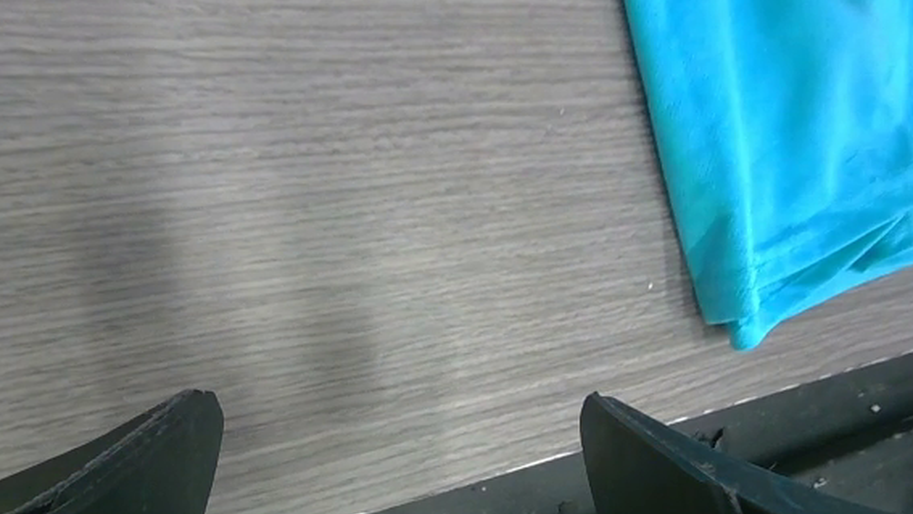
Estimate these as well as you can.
With respect to the fingers, the cloth located at [783, 62] is located on the right.
Counting only the direction the gripper points, the cloth located at [783, 62] is ahead of the jaw tips by 0.156 metres.
